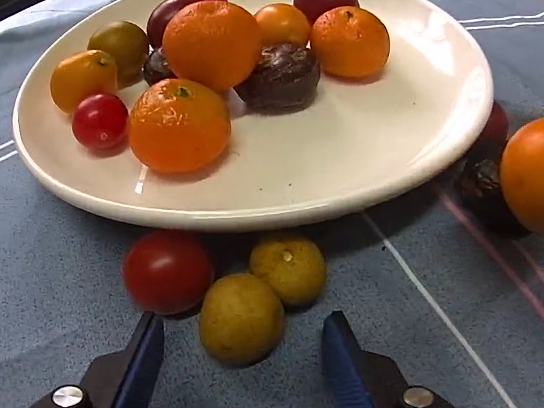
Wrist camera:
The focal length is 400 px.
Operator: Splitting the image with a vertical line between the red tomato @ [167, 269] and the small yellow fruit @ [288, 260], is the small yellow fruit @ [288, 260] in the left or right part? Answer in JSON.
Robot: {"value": "right"}
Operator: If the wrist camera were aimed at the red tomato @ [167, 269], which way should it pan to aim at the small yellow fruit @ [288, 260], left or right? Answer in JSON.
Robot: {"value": "right"}
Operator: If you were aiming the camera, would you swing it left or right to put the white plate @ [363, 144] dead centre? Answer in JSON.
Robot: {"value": "right"}
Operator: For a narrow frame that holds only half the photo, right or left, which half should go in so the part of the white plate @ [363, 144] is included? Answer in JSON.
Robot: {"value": "right"}
